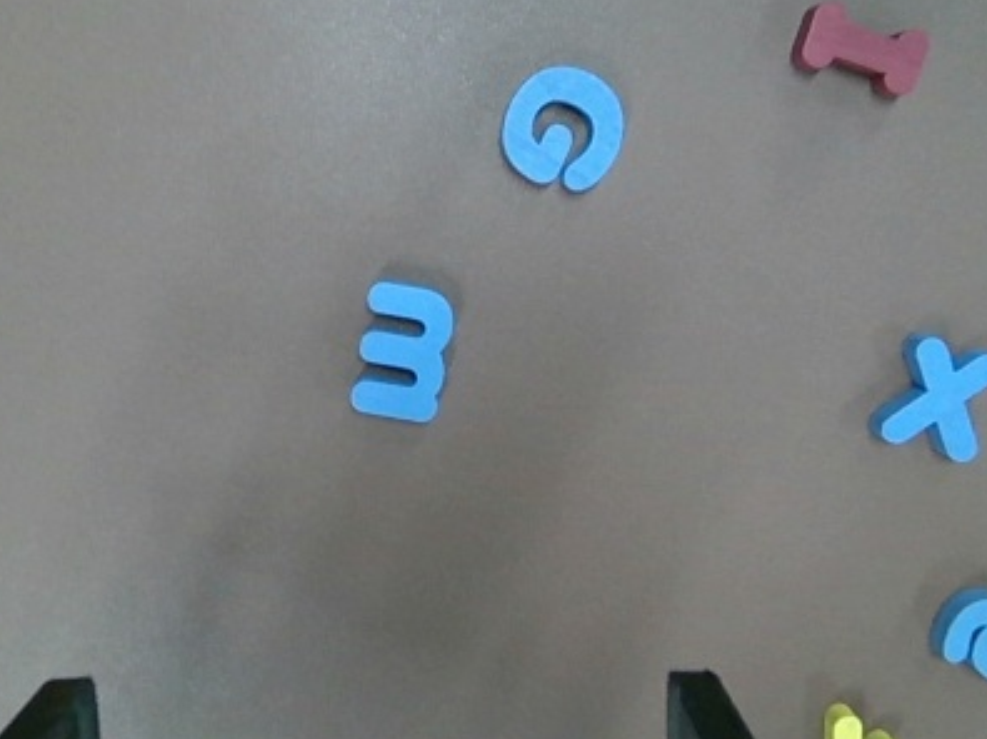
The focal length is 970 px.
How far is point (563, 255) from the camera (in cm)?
26.5
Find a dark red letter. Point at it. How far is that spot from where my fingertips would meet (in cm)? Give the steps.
Where the fingertips would meet: at (383, 690), depth ≈ 16.4 cm
Dark red letter: at (860, 53), depth ≈ 25.0 cm
Ahead = object depth − fingertip depth = 25.0 − 16.4 = 8.6 cm
Right of the fingertips ≈ 11.8 cm
Down from the fingertips ≈ -13.4 cm
Distance = √(ahead² + right² + down²) = √(8.6² + 11.8² + (-13.4)²) = 19.8 cm
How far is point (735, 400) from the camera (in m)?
0.273
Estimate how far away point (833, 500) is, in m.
0.279
